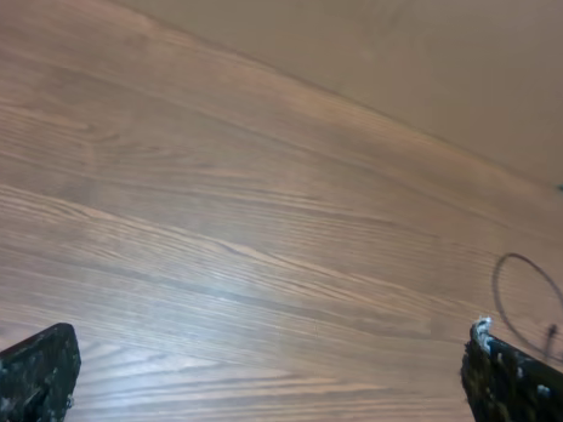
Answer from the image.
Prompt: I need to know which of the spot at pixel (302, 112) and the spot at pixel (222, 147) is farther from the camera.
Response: The spot at pixel (302, 112).

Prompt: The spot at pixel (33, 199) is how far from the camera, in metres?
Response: Around 0.482 m.

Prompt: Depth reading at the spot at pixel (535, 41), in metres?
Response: Around 0.667 m.

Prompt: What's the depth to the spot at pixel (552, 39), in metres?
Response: Around 0.660 m.

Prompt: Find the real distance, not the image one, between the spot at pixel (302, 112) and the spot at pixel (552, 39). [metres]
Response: Around 0.436 m.

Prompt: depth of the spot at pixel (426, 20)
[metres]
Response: Around 0.650 m.

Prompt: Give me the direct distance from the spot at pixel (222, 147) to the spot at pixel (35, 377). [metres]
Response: Around 0.573 m.

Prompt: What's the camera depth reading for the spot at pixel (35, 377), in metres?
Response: Around 0.079 m.

